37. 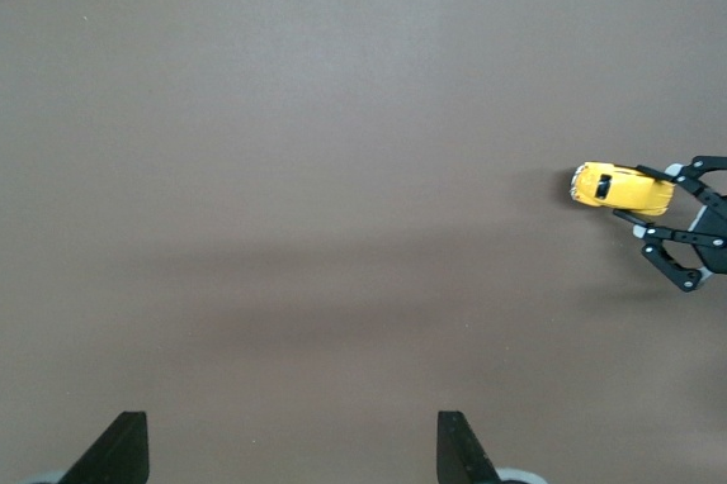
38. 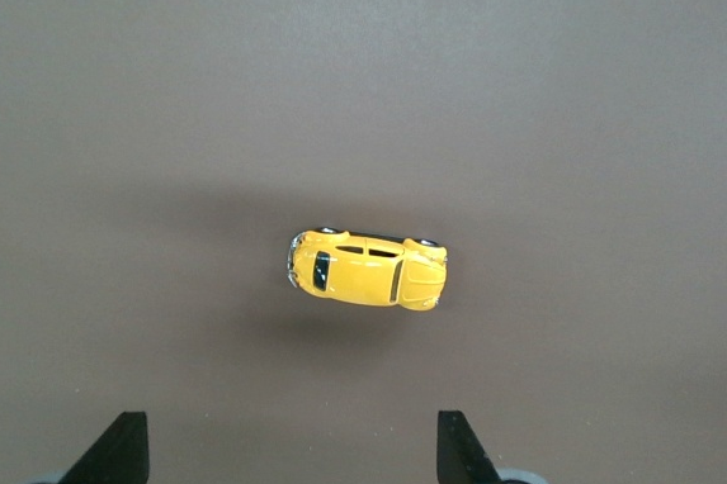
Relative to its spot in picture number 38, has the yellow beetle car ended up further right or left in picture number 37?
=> right
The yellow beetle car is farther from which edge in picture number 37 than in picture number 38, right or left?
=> left
